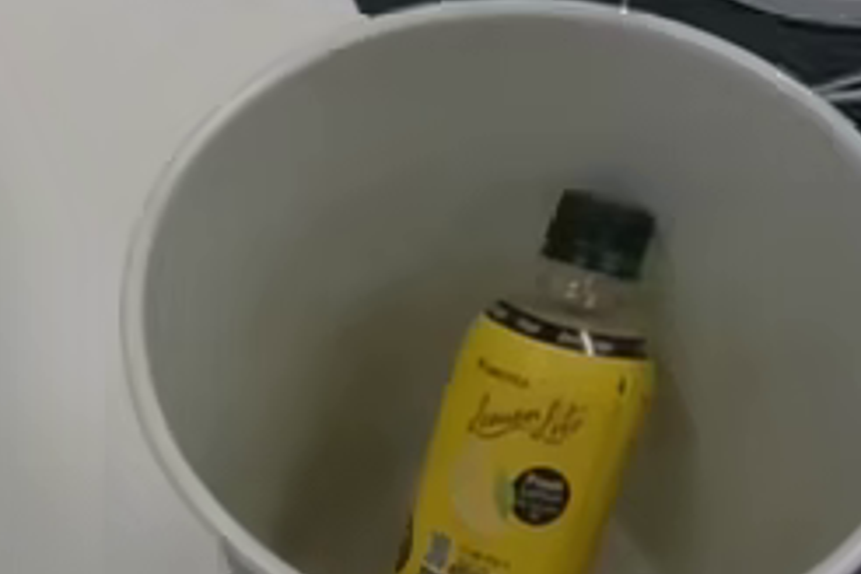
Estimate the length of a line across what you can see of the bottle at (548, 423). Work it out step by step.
Physical size ≈ 6.0 cm
Endpoints: (446, 389), (629, 450)
Size in pixels = sqrt((629 - 446)^2 + (450 - 389)^2) = 193 px
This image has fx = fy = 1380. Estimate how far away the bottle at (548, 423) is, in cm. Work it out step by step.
Distance = focal length * physical size / size in pixels = 1380 * 6.0 / 193 = 42.9 cm
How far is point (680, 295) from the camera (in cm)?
45.0
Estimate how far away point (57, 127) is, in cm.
70.1
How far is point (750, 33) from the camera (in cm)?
171.1
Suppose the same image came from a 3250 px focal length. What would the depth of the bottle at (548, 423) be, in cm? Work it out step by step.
Distance = focal length * physical size / size in pixels = 3250 * 6.0 / 193 = 101.0 cm
